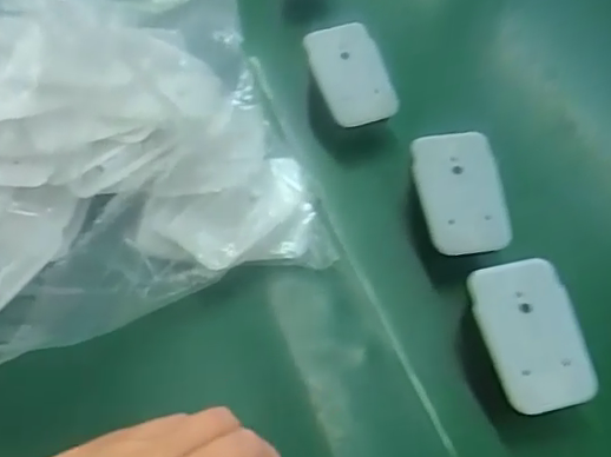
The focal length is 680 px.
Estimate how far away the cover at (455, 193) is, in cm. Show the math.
Edge pixels: (446, 134), (474, 254)
True span ≈ 6.6 cm
Apparent span = √((474 - 446)² + (254 - 134)²) = 123 px
Distance from the camera = focal length × true span / apparent span = 680 × 6.6 / 123 = 36.5 cm
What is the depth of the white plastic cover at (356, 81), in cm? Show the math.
Edge pixels: (332, 27), (369, 123)
True span ≈ 6.4 cm
Apparent span = √((369 - 332)² + (123 - 27)²) = 103 px
Distance from the camera = focal length × true span / apparent span = 680 × 6.4 / 103 = 42.3 cm
